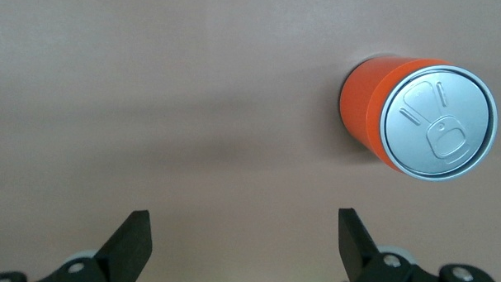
Input: Determine the axial distance between the fingertips and the grey lid located at (439, 116). In mm, please.
Output: 275
Input: How would you describe where the can located at (423, 112) is, relative to the fingers, on all three gripper axes in mm?
Output: right: 230, up: 6 and forward: 276
Input: On which side, left or right, of the fingers is the grey lid located at (439, 116)?
Output: right
